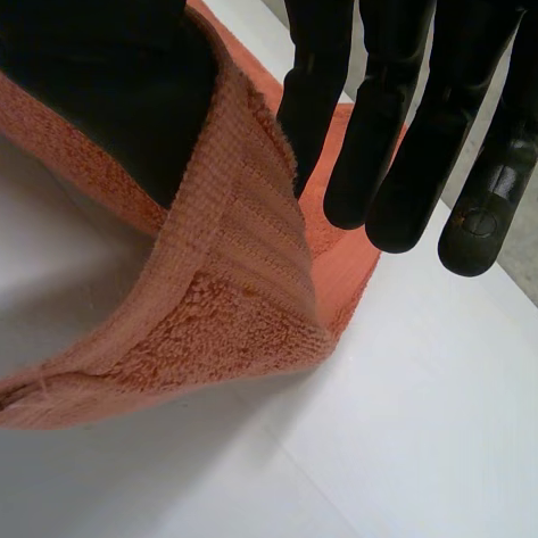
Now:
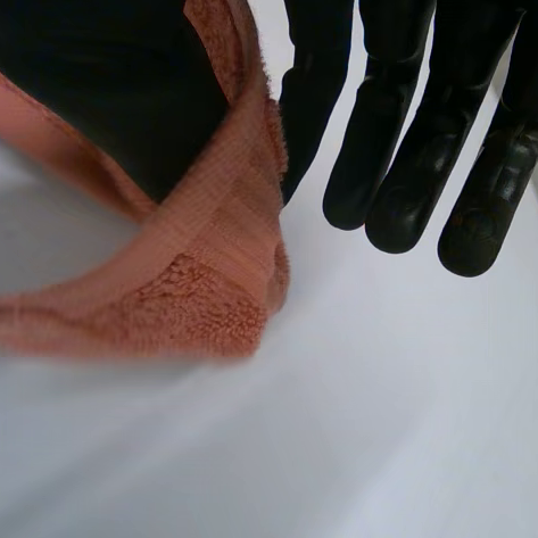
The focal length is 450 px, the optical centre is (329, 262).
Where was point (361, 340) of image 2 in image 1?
[366, 406]
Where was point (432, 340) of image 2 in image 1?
[440, 386]
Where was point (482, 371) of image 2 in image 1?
[501, 408]
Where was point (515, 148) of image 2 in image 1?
on the gripper
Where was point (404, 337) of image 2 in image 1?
[410, 390]
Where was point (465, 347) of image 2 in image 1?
[474, 386]
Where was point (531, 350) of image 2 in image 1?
[532, 374]
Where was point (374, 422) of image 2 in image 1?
[420, 508]
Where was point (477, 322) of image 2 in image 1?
[473, 356]
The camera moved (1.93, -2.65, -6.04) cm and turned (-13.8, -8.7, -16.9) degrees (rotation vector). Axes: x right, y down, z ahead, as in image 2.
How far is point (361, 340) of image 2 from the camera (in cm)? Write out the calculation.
Match in image 1: (366, 406)
Lens distortion: small
With the camera's turn undone = (366, 406) rotated by (13.8, 8.7, 16.9) degrees = (405, 310)
Shift in x = 405 - 361 = 44 px
Pixels from centre = 405 - 329 = 76 px
Depth = (focal length × move right - pixels from centre × move ahead) / shift = (450 × 1.93 - 76 × (-6.04)) / 44 = (868.5 - (-459.04)) / 44 = 1327.54 / 44 = 30.2 cm
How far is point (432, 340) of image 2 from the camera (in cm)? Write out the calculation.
Match in image 1: (440, 386)
Lens distortion: small
With the camera's turn undone = (440, 386) rotated by (13.8, 8.7, 16.9) degrees = (482, 315)
Shift in x = 482 - 432 = 50 px
Pixels from centre = 482 - 329 = 153 px
Depth = (focal length × move right - pixels from centre × move ahead) / shift = (450 × 1.93 - 153 × (-6.04)) / 50 = (868.5 - (-924.12)) / 50 = 1792.62 / 50 = 35.9 cm
